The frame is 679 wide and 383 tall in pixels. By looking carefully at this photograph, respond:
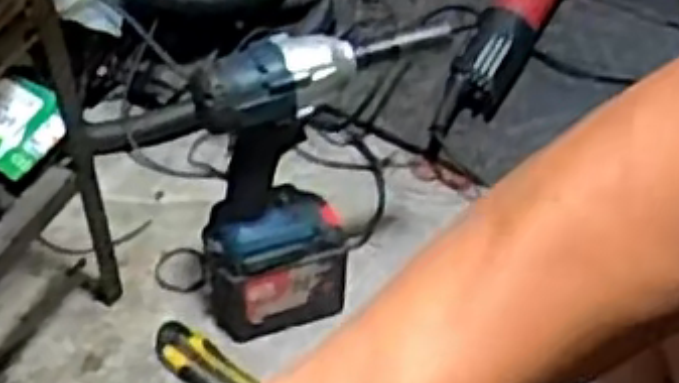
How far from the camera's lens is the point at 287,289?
1.03 m

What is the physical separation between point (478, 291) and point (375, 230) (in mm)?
736

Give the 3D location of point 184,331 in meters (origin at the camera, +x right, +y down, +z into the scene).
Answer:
(-0.137, 0.123, 1.057)

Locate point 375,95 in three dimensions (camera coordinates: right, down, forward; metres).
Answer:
(0.037, -0.099, 1.231)

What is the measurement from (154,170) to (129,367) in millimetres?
243

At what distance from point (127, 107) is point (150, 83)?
37mm

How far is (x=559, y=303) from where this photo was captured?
0.43 meters

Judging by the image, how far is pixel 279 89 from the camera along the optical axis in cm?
89.7

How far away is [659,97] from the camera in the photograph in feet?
1.48

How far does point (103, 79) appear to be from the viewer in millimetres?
1284

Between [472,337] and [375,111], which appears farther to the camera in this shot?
[375,111]

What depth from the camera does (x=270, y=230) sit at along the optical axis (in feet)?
3.27

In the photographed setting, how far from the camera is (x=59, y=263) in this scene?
1.13 m

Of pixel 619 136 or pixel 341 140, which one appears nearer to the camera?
pixel 619 136

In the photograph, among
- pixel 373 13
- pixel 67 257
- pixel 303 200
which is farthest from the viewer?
pixel 373 13

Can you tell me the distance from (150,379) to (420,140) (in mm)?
393

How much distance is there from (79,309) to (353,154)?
1.072 feet

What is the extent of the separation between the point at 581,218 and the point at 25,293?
2.555ft

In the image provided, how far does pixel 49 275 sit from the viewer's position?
1116 millimetres

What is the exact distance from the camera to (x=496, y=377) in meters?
0.43

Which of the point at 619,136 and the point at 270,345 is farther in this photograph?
the point at 270,345

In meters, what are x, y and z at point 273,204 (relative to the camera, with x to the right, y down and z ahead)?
(-0.056, 0.011, 1.002)

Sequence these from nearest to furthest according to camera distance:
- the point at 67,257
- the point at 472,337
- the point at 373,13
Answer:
the point at 472,337
the point at 67,257
the point at 373,13
